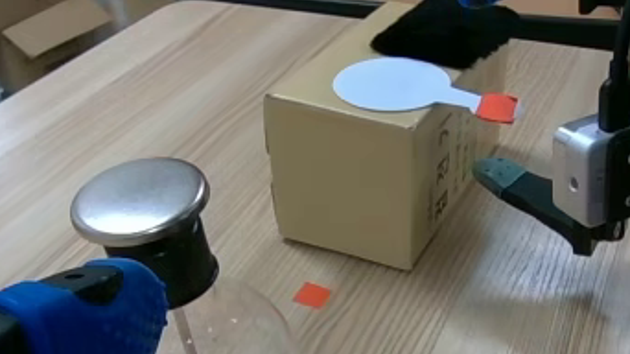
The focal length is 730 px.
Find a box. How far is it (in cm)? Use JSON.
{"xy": [365, 183], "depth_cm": 43.0}
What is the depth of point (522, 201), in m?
0.42
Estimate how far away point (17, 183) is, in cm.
54.8
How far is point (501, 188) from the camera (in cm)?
42.6
